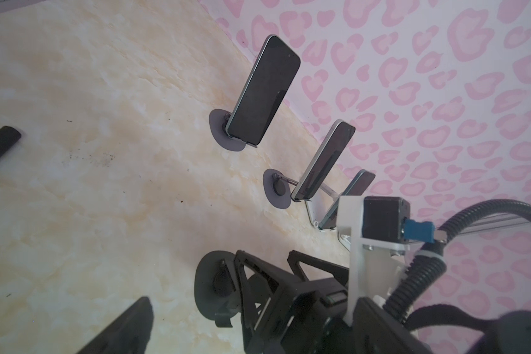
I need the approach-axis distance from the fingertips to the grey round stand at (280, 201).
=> 12.5 in in the pointing direction.
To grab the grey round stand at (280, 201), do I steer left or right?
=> Right.
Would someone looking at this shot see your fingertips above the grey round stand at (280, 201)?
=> No.
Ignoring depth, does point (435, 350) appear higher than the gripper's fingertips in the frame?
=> No.
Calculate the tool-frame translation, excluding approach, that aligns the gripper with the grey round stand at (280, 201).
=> Move 2.2 in to the right and 5.2 in down.
